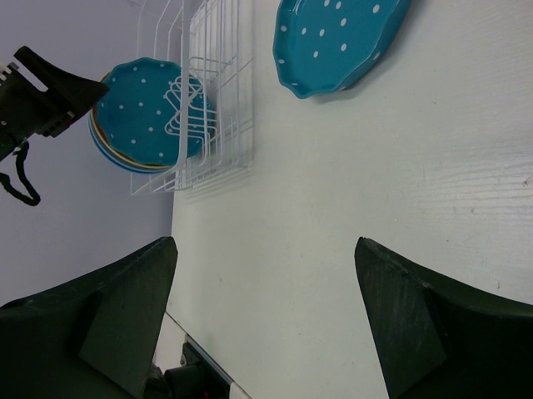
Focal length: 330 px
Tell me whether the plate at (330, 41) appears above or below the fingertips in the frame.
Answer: The plate at (330, 41) appears above the fingertips in the frame.
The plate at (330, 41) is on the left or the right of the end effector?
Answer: Going by the photo, right.
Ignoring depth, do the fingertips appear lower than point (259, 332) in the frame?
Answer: No.
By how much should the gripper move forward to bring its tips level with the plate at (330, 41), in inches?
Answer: The plate at (330, 41): 11 in.
